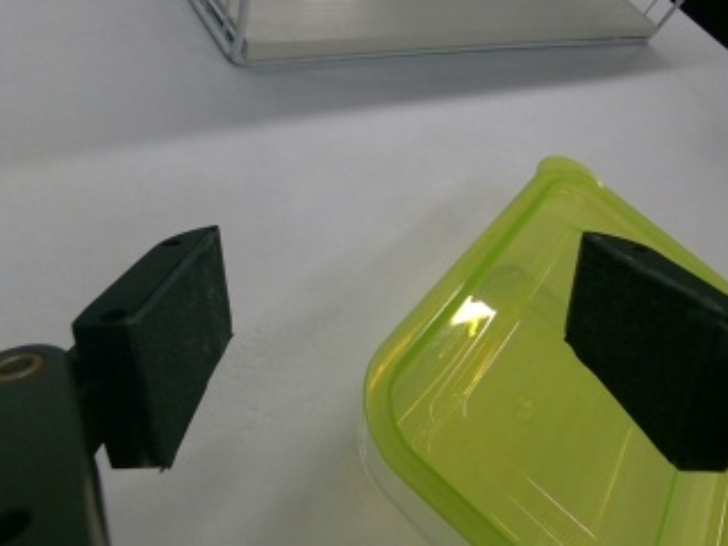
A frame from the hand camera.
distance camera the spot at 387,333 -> The camera is 187 mm from the spot at 387,333.
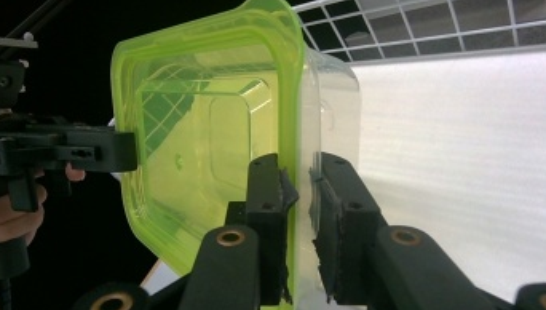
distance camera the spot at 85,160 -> The camera is 229 mm from the spot at 85,160.
